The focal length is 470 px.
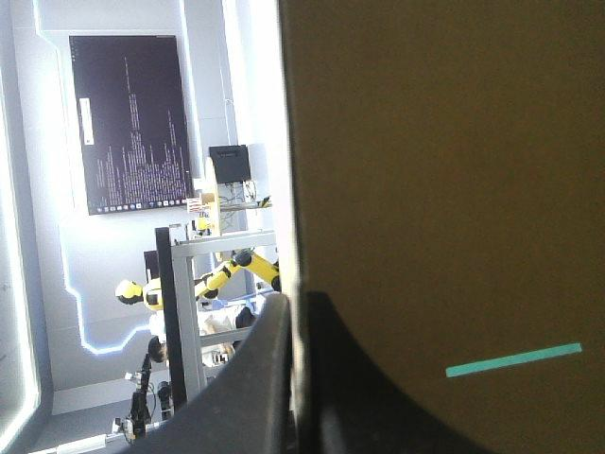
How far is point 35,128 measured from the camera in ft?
14.778

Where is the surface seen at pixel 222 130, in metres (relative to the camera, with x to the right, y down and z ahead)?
(-0.783, -0.748, 4.813)

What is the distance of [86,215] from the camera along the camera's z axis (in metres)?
4.605

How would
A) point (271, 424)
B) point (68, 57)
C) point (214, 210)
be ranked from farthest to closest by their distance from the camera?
1. point (68, 57)
2. point (214, 210)
3. point (271, 424)

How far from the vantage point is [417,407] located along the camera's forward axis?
70 mm

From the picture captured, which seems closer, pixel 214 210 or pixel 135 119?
pixel 214 210

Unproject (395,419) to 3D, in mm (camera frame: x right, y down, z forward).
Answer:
(14, 30, 66)

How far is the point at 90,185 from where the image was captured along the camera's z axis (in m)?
4.583

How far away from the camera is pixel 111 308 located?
15.323 ft

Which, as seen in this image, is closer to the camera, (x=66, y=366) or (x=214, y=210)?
(x=214, y=210)

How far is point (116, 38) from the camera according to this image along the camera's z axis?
4.613m

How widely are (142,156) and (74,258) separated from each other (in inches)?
46.85

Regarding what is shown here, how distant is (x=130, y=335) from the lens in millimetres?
4716

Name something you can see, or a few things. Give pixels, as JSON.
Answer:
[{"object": "board", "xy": [445, 170]}]

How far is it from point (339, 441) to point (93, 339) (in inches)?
204.13

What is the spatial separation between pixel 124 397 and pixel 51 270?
4.755 ft

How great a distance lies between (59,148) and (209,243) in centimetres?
355.8

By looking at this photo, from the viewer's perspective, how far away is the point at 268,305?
10.6 centimetres
